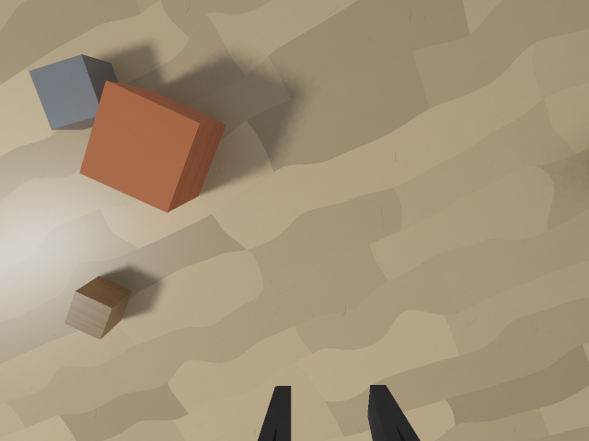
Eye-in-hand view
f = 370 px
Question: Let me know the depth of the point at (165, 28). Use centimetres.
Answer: 21.2

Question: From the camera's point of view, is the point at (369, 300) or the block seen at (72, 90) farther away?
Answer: point at (369, 300)

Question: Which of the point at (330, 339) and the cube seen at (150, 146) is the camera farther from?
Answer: point at (330, 339)

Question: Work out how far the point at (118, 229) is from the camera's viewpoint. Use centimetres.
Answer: 24.4

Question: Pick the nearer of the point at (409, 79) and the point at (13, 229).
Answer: point at (409, 79)

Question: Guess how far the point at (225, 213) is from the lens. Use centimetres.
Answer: 23.6

